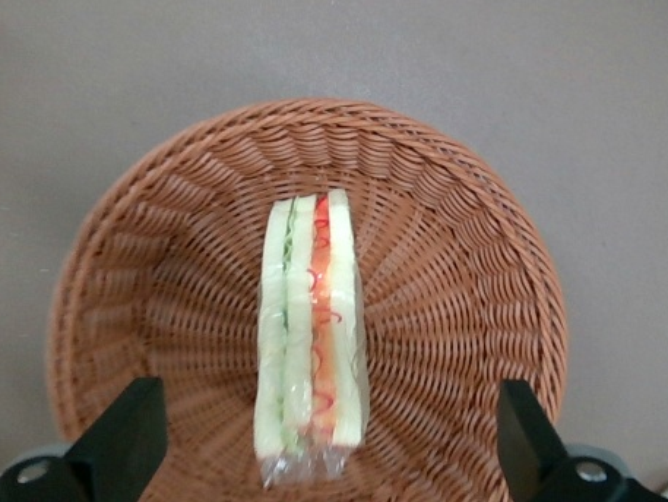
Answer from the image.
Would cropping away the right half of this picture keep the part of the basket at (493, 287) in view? no
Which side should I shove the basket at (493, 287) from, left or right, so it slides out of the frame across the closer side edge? left
